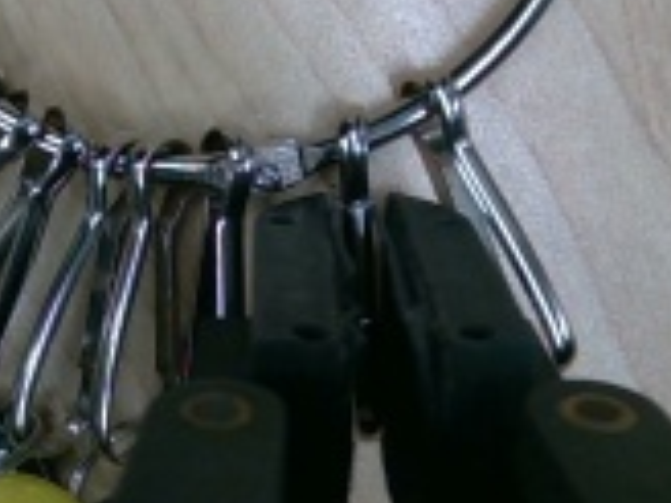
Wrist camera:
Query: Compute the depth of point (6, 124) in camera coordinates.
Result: ~0.097 m.
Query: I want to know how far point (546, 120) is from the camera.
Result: ~0.108 m.
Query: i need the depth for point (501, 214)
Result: ~0.109 m.
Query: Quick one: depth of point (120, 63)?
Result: ~0.100 m.
